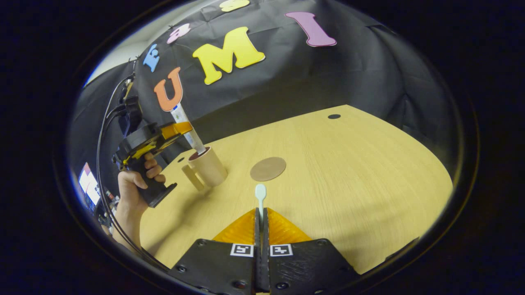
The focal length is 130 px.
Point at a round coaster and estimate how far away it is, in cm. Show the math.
Pixel: (268, 168)
Endpoints: (250, 176), (285, 162)
Size in the image = √((285 - 250)² + (176 - 162)²) = 38 px
Real size ≈ 8.6 cm
Distance = focal length · real size / size in the image = 130 · 8.6 / 38 = 29.4 cm
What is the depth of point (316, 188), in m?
0.20
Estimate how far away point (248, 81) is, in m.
0.52
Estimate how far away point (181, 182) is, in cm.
38.5
